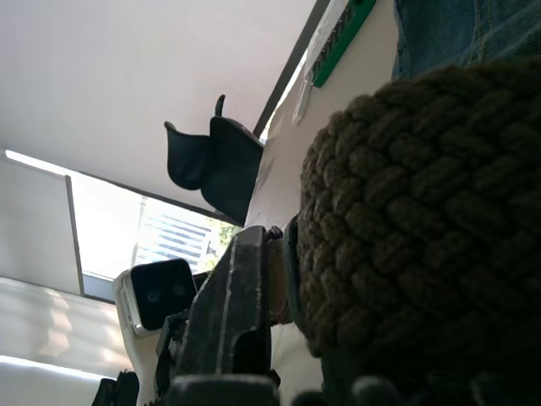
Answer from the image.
Question: From this vantage point, how far off is point (190, 291)?
1) 4.4 inches
2) 2.3 inches
3) 1.2 inches
4) 8.7 inches
Answer: 4) 8.7 inches

Question: Compute the depth of point (443, 153) in camera coordinates.
1) 11.3 inches
2) 5.3 inches
3) 2.5 inches
4) 1.2 inches
Answer: 3) 2.5 inches

Question: What is the distance between the camera and point (318, 46)?
1) 33.1 inches
2) 55.8 inches
3) 11.6 inches
4) 19.6 inches
Answer: 4) 19.6 inches

